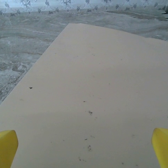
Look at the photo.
Which way, and how far, should the hand shift sideways to be centered on the folder at (111, 80) (centimeters)? Format: JSON Use signs: + is right.
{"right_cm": 4.0}
In gripper-forward terms, how far away is the folder at (111, 80) from the tips (centimeters)? Format: JSON
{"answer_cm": 11.2}
